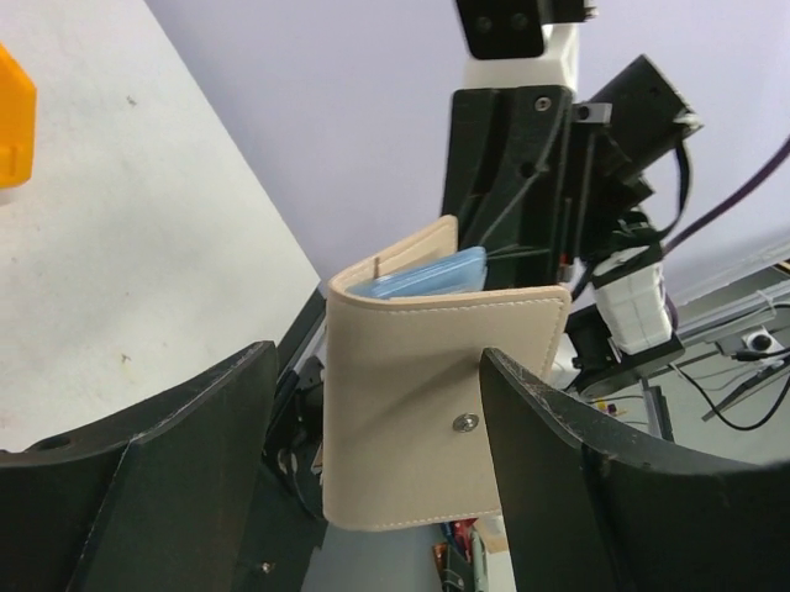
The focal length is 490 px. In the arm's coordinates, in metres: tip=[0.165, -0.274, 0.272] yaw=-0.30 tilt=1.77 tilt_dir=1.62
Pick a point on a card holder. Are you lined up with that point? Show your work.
Card holder: at (404, 468)
Going straight down, the gripper lands at: (376, 357)
Gap right in the image ≈ 0.039 m
Gap up in the image ≈ -0.007 m
Image right, in the arm's axes = (cos(yaw), sin(yaw)) = (cos(-0.30), sin(-0.30)) = (0.955, -0.296)
Image up, in the arm's axes = (-sin(yaw), cos(yaw)) = (0.296, 0.955)
Move = gap right × image right + gap up × image up = 0.039 × (0.955, -0.296) + (-0.007) × (0.296, 0.955) = (0.035, -0.018) m
Target = tip + move = (0.165, -0.274) + (0.035, -0.018) = (0.200, -0.292) m
Distance to move = √(0.035² + (-0.018)²) = 0.039 m
Lined up (within 0.02 m)? 0.039 ≥ 0.02, so no
